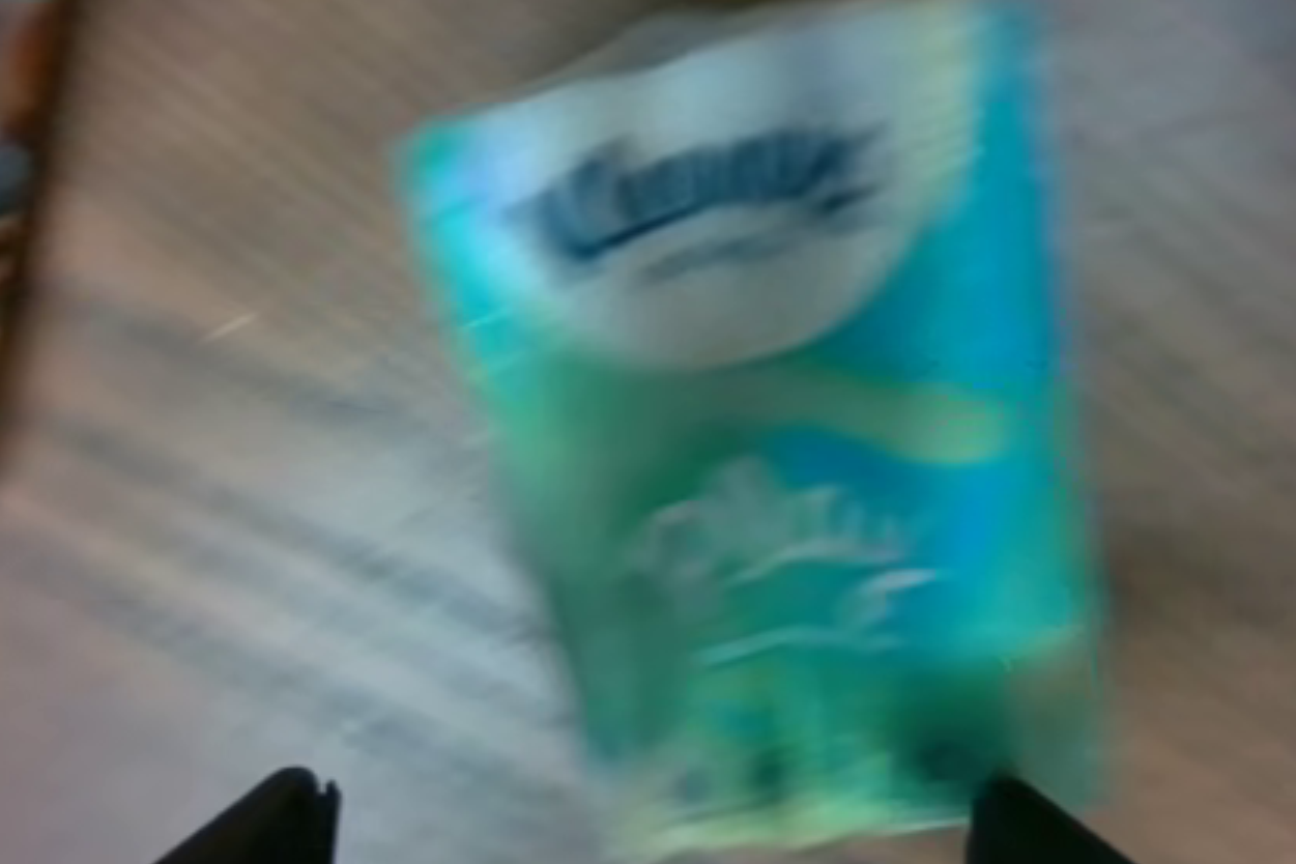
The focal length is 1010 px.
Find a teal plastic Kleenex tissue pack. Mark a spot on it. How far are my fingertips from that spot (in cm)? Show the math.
Where the fingertips would meet: pixel (676, 828), depth ≈ 9.5 cm
Teal plastic Kleenex tissue pack: pixel (731, 228), depth ≈ 8.3 cm
Ahead = object depth - fingertip depth = 8.3 - 9.5 = -1.2 cm
Right of the fingertips ≈ 0.5 cm
Down from the fingertips ≈ -5.4 cm
Straight-line distance = √(ahead² + right² + down²) = √((-1.2)² + 0.5² + (-5.4)²) = 5.6 cm
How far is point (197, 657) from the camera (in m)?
0.136
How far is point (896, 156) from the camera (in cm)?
7.9
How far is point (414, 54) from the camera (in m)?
0.107
